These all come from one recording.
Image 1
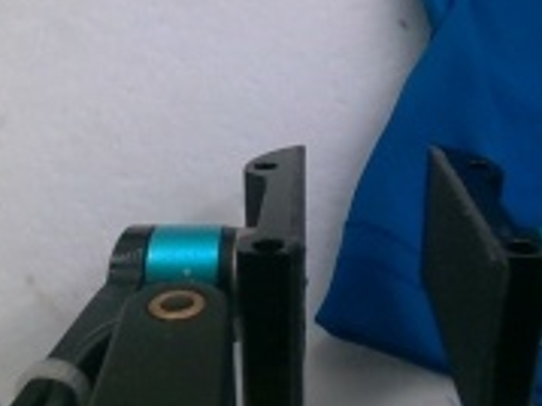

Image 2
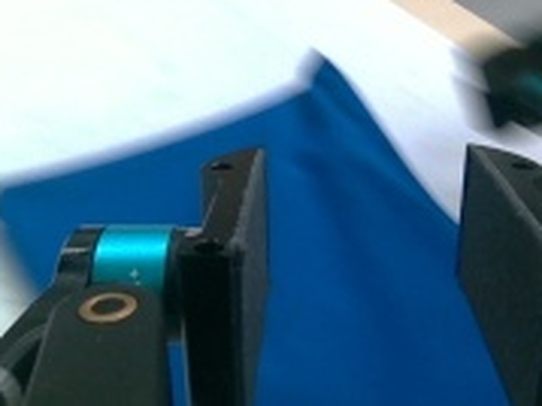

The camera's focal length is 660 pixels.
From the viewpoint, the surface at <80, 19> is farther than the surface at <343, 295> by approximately 0.105 m.
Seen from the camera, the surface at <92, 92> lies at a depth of 0.306 m.
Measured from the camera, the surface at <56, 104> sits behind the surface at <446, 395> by 0.073 m.
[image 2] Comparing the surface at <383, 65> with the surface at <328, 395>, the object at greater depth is the surface at <383, 65>.
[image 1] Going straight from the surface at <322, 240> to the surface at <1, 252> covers 0.059 m.
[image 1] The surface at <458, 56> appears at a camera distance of 0.144 m.
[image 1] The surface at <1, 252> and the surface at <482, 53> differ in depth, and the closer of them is the surface at <1, 252>.
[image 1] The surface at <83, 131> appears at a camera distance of 0.135 m.
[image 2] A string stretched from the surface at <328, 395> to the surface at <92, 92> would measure 0.178 m.
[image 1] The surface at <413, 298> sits 0.112 m from the camera.
